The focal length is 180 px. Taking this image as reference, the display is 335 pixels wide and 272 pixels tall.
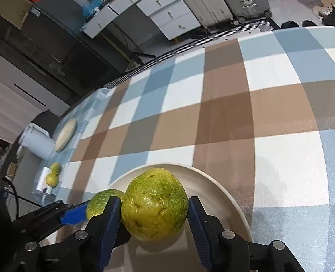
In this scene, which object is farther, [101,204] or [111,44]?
[111,44]

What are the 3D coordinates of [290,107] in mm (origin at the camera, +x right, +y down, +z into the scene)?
(125, -33, 145)

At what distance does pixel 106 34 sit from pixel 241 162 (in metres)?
2.069

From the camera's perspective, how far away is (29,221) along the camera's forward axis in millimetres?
129

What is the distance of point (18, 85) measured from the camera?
2.183 meters

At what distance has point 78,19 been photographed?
1.474m

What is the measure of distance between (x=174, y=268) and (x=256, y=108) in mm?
175

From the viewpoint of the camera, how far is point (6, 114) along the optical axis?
2161mm

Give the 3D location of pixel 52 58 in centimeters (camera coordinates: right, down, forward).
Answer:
(-146.8, -109.0, 179.0)

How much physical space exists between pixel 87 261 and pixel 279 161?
0.152 metres

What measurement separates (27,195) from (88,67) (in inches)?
62.10

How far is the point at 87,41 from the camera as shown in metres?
1.568

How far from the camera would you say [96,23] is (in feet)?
4.414

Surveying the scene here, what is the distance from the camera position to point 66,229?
0.248 metres

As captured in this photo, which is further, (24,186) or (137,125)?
(24,186)

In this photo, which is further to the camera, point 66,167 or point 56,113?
point 56,113

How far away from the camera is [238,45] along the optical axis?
248mm

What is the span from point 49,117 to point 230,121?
1713 mm

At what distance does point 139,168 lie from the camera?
18.0 centimetres

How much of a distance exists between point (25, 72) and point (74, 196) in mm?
2872

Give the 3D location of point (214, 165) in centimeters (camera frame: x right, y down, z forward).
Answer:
(4.5, 2.7, 16.4)

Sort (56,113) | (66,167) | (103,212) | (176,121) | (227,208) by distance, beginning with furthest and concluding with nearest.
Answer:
(56,113)
(66,167)
(176,121)
(227,208)
(103,212)

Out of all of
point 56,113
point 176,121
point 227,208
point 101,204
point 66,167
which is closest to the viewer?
point 227,208
